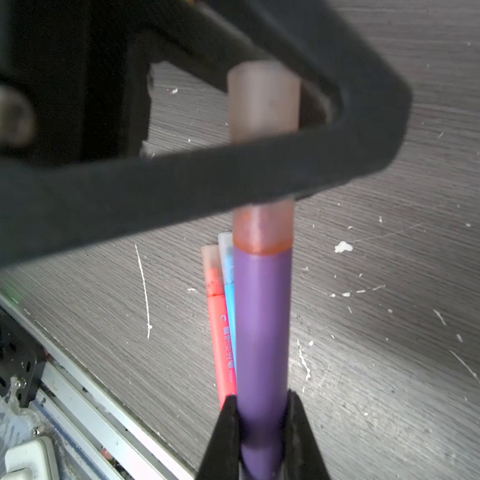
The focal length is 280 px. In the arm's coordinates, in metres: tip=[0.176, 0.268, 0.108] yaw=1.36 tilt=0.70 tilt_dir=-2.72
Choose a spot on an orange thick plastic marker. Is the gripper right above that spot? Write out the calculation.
Orange thick plastic marker: at (210, 253)
Where the gripper would land: (325, 344)
Error right in the image ~ -0.080 m
Error up in the image ~ 0.057 m
Image right, in the arm's axes = (cos(yaw), sin(yaw)) = (cos(1.36), sin(1.36)) = (0.209, 0.978)
Image up, in the arm's axes = (-sin(yaw), cos(yaw)) = (-0.978, 0.209)
Move = error right * image right + error up * image up = -0.080 * (0.209, 0.978) + 0.057 * (-0.978, 0.209) = (-0.072, -0.066) m
New position = tip + move = (0.176, 0.268) + (-0.072, -0.066) = (0.104, 0.202) m
Distance to move = sqrt((-0.072)**2 + (-0.066)**2) = 0.098 m
Lined up (within 0.02 m)? 0.098 >= 0.02, so no
